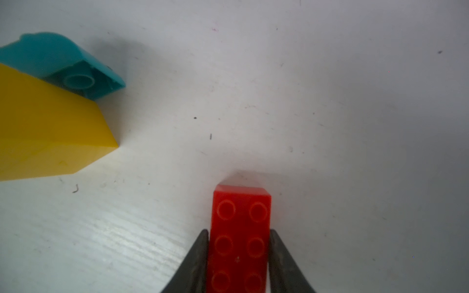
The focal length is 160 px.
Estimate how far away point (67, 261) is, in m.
0.10
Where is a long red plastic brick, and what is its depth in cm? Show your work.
Position in the image: (238, 246)
Opposite edges: (209, 238), (268, 242)
Size in pixels = √((268 − 209)² + (242 − 238)²) = 59 px
Actual size ≈ 2.9 cm
Depth = focal length × actual size ÷ size in pixels = 160 × 2.9 ÷ 59 = 7.9 cm
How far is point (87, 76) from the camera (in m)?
0.08
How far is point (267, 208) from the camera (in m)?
0.08
